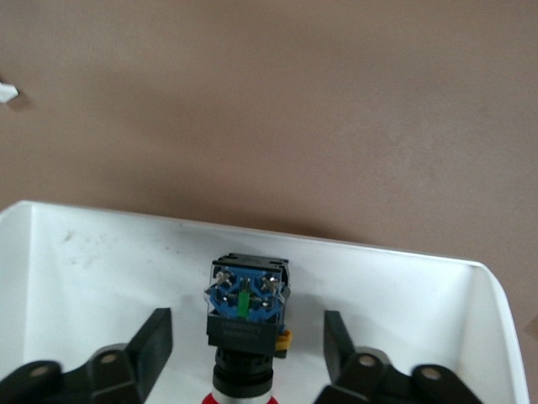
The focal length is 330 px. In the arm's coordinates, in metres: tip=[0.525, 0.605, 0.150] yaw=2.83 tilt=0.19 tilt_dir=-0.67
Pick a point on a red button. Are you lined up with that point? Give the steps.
Red button: pixel (245, 299)
Spot straight below the gripper: (250, 321)
Gap right in the image ≈ -0.001 m
Gap up in the image ≈ 0.011 m
Image right, in the arm's axes = (cos(yaw), sin(yaw)) = (cos(2.83), sin(2.83)) = (-0.952, 0.307)
Image up, in the arm's axes = (-sin(yaw), cos(yaw)) = (-0.307, -0.952)
Move = gap right × image right + gap up × image up = -0.001 × (-0.952, 0.307) + 0.011 × (-0.307, -0.952) = (-0.002, -0.011) m
New position = tip + move = (0.525, 0.605) + (-0.002, -0.011) = (0.523, 0.594) m
Length of the move = √((-0.002)² + (-0.011)²) = 0.011 m
Lined up (within 0.02 m)? 0.011 < 0.02, so yes
